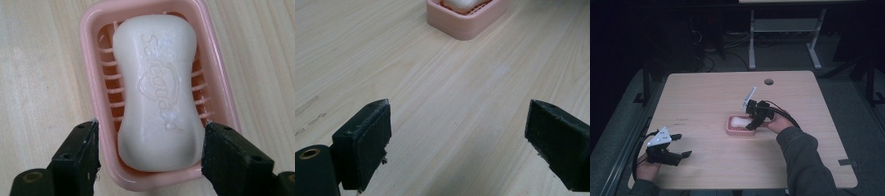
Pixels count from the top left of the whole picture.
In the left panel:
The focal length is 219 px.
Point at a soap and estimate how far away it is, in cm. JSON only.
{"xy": [160, 90], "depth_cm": 11.7}
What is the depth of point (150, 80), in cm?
11.8
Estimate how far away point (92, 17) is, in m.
0.135
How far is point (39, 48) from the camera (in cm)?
16.8
